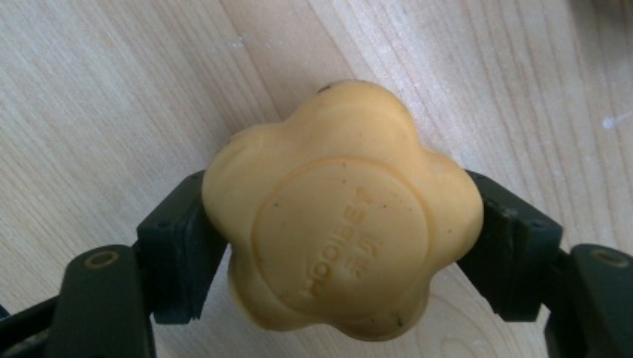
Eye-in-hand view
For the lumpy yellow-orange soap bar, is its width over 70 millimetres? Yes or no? no
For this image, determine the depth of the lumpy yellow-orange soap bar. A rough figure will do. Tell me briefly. Around 60 millimetres.
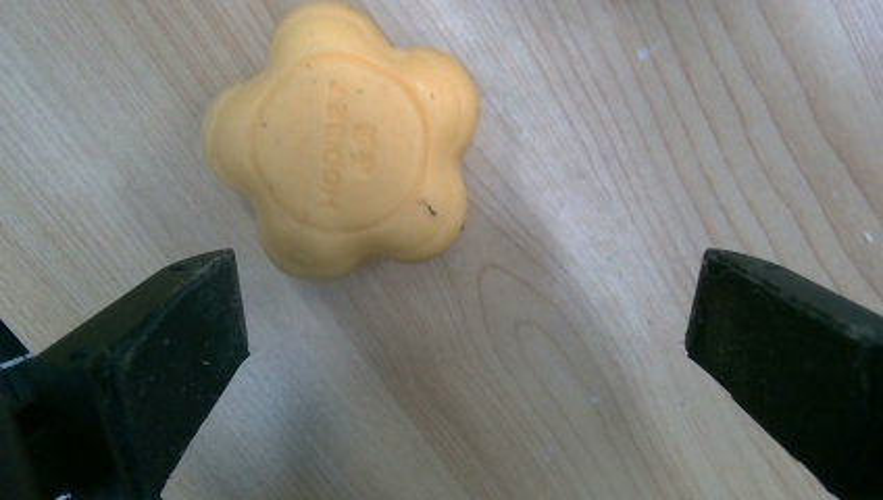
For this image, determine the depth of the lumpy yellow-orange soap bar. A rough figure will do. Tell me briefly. Around 97 millimetres.
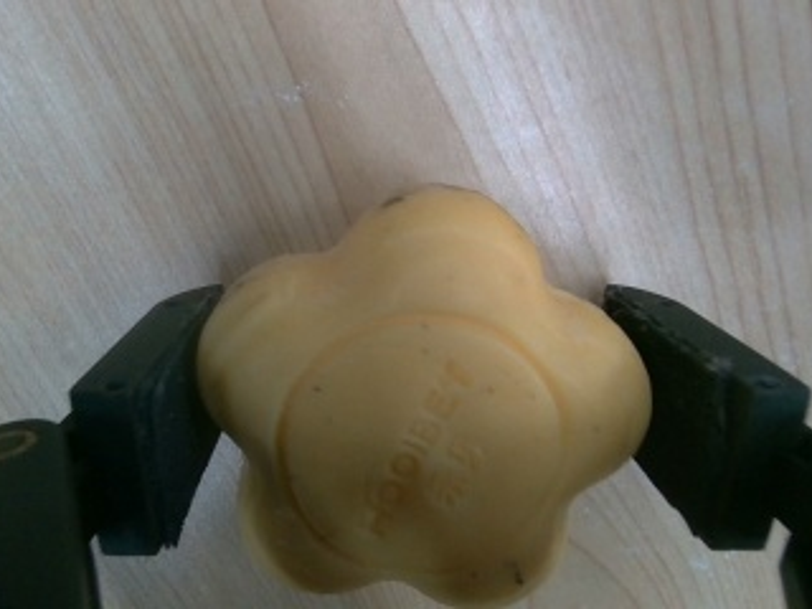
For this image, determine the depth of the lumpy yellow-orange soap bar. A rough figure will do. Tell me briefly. Around 62 millimetres.
